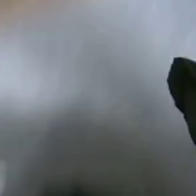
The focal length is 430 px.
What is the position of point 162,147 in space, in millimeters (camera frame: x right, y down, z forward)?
(87, 70, 669)

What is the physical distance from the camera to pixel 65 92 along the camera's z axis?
0.661m

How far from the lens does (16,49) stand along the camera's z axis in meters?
0.649

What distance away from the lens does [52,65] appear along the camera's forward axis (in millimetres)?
650

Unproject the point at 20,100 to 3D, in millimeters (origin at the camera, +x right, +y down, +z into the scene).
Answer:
(-122, 4, 674)

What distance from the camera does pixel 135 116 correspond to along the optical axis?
66.0 centimetres

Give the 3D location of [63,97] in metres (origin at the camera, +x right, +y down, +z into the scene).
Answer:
(-0.054, -0.001, 0.664)

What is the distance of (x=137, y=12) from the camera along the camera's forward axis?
613 mm

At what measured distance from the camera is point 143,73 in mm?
637

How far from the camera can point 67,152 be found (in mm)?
691

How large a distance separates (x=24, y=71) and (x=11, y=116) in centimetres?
8.1

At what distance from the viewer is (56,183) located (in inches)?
27.92

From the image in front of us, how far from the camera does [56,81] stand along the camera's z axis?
2.159ft

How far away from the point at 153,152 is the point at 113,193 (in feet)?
0.307
